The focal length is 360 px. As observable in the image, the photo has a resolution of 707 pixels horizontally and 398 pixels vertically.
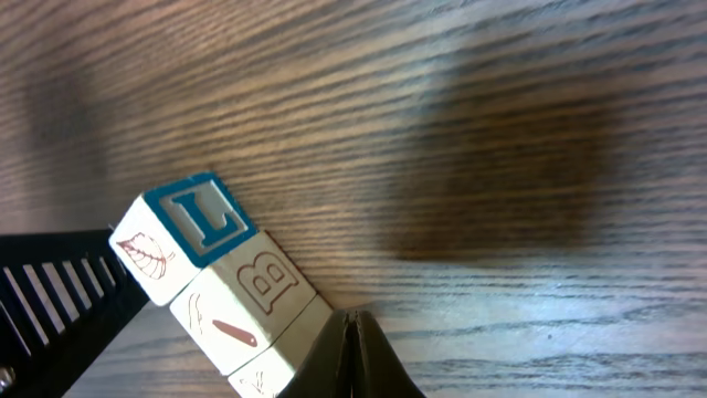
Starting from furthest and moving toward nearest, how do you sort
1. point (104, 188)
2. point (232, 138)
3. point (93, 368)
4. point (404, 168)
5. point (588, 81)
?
1. point (93, 368)
2. point (104, 188)
3. point (232, 138)
4. point (404, 168)
5. point (588, 81)

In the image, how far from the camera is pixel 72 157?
167mm

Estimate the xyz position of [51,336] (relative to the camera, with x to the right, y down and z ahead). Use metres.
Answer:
(-0.097, 0.045, 0.115)

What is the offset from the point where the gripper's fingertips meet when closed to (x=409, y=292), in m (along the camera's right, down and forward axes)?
(0.019, -0.005, 0.020)

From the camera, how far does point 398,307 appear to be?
118mm

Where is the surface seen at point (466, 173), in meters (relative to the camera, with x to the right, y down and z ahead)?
(0.031, -0.007, 0.096)

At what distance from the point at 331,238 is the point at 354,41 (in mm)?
61

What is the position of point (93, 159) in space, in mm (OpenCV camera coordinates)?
(-117, -17, 161)

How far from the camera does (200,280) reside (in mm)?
108

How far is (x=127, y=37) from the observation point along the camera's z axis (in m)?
0.130

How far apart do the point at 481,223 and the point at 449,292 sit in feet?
0.081

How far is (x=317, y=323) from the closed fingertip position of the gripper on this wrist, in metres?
0.031

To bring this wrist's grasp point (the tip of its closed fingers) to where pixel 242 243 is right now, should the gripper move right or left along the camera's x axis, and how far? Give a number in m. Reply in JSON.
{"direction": "left", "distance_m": 0.036}

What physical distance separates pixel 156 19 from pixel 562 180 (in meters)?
0.136

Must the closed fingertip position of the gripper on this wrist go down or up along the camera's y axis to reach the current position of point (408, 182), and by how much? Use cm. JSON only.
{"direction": "up", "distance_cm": 3.9}

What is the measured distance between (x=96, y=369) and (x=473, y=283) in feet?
0.822

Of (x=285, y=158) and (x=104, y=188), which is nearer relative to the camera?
(x=285, y=158)

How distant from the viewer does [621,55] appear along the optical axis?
0.247 ft

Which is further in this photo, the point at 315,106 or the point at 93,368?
the point at 93,368

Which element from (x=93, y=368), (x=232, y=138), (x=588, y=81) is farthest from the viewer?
(x=93, y=368)

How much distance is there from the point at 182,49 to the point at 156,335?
14.6 centimetres

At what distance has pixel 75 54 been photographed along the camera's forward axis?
14.4cm

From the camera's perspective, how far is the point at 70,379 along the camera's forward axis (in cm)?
11.0

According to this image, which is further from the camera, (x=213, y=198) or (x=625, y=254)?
(x=213, y=198)

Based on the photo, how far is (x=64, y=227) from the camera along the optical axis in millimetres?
191

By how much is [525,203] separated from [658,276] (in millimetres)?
34

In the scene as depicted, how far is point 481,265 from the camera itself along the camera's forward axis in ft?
0.335
